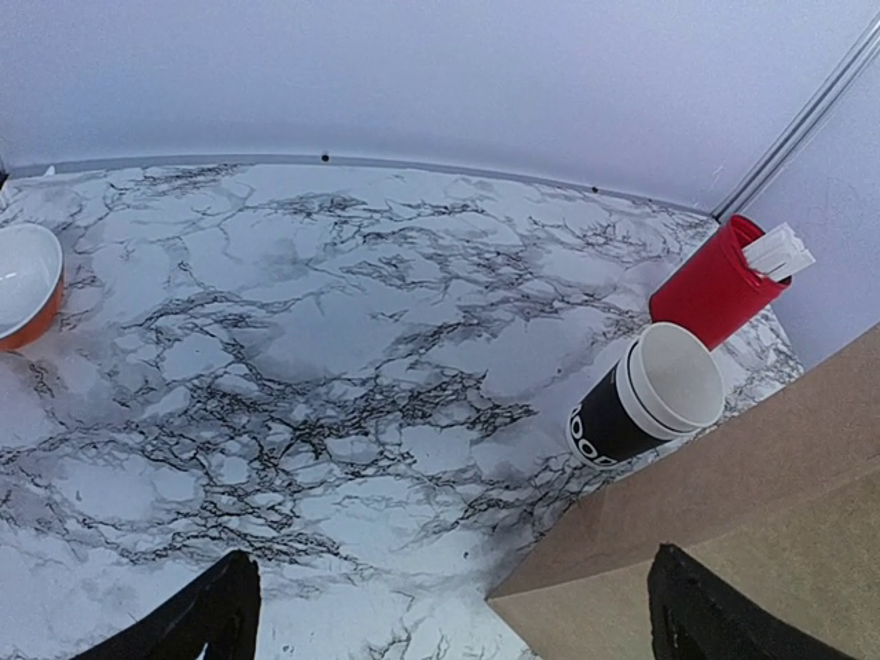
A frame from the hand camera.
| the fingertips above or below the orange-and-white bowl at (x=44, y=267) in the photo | Below |
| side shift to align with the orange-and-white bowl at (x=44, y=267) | Left: 338 mm |
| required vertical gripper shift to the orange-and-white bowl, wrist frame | Up: 24 mm |
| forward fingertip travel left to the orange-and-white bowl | 218 mm |
